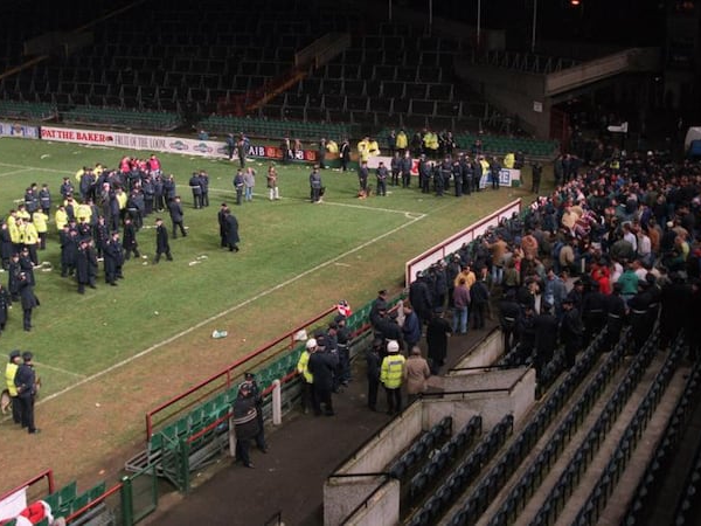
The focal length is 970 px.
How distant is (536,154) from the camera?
43354 mm

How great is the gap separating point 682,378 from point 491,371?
319 cm

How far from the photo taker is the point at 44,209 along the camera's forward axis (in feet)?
102

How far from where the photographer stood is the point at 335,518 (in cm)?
1380

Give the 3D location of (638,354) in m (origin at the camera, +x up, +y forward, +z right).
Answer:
(-1.57, 16.65, 4.94)

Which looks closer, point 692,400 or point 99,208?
point 692,400

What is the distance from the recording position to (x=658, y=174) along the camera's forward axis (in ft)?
101

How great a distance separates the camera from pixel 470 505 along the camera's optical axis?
41.3 ft

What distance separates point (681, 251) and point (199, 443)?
1133 cm

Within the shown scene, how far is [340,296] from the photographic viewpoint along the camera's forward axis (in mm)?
25202

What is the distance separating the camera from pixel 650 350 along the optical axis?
16892 mm

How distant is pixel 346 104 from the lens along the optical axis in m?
54.3

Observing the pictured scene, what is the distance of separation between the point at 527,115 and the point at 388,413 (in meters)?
32.6

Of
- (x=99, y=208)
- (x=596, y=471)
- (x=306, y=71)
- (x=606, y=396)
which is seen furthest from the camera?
(x=306, y=71)

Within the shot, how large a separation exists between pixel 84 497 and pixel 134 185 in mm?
19277

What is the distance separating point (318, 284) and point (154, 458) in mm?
11507

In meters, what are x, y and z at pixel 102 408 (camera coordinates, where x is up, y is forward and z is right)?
(-2.81, 18.60, -4.79)

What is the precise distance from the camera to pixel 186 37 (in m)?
64.7

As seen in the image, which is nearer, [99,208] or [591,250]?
[591,250]

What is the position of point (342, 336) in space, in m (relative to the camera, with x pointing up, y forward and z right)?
(-1.42, 18.81, -0.15)

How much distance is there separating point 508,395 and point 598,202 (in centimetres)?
1344

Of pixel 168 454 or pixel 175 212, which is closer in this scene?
pixel 168 454

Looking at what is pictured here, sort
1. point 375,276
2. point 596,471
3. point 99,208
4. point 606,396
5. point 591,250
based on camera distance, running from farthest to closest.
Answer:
point 99,208 > point 375,276 > point 591,250 > point 606,396 > point 596,471
